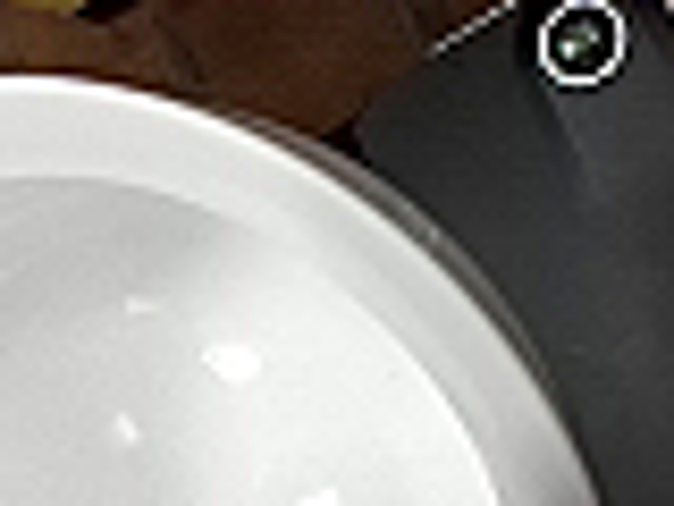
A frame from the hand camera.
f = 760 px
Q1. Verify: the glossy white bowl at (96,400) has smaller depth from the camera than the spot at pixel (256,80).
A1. yep

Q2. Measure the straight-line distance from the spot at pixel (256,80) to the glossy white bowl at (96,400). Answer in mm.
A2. 780 millimetres

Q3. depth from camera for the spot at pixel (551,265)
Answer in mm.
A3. 466 millimetres

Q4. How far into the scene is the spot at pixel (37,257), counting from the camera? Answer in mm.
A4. 167 millimetres

